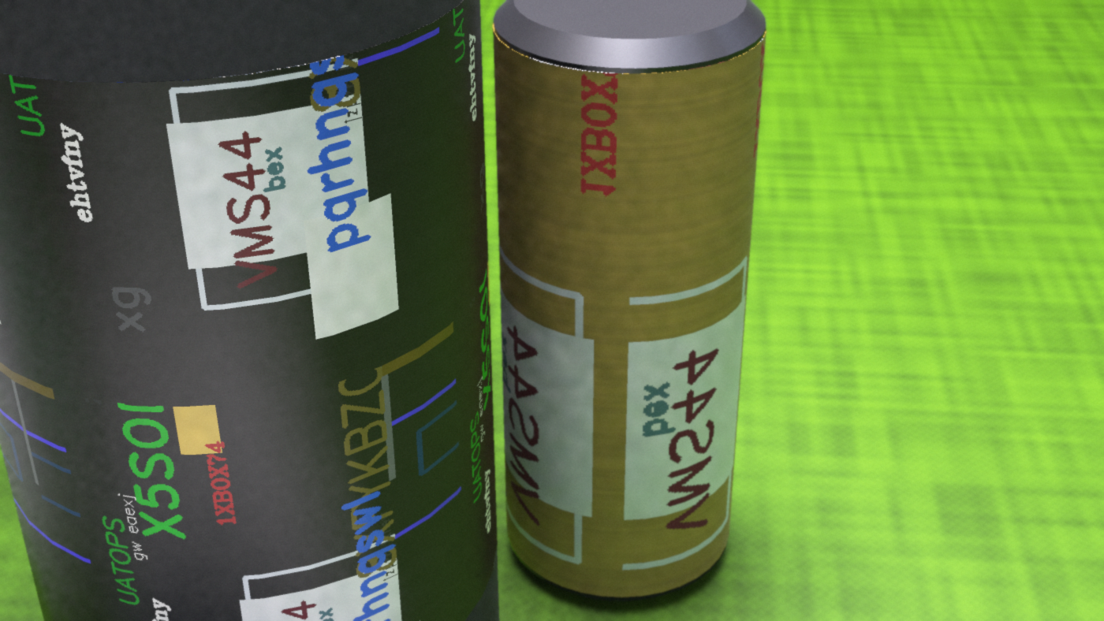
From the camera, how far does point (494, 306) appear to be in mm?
442

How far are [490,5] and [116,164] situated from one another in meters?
0.51

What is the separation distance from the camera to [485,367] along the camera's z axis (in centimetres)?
25.3

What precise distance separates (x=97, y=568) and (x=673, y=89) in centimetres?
12.9

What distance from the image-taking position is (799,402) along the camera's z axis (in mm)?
397

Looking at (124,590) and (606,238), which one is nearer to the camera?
(124,590)

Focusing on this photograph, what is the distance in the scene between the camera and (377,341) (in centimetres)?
22.0

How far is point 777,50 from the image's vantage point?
62.8 centimetres

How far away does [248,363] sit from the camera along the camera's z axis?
0.693 ft

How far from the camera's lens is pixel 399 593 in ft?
0.81

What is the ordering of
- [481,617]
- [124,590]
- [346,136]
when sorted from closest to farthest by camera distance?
[346,136] < [124,590] < [481,617]

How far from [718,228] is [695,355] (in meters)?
0.03

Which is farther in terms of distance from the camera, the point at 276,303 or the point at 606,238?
the point at 606,238

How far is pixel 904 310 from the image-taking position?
0.44 meters

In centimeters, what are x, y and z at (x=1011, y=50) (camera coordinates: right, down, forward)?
(19.9, -11.3, 62.7)

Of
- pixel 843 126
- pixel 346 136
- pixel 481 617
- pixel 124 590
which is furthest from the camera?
pixel 843 126

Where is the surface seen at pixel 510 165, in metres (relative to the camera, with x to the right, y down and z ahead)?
(-0.008, -0.029, 0.283)

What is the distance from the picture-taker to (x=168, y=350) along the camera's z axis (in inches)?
8.20

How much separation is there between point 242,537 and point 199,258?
50 mm

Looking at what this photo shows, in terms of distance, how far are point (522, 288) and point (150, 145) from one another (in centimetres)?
11.4

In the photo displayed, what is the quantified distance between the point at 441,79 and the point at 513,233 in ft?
0.27

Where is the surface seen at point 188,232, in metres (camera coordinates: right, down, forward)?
(-0.050, -0.011, 0.199)

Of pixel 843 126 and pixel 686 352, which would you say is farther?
pixel 843 126
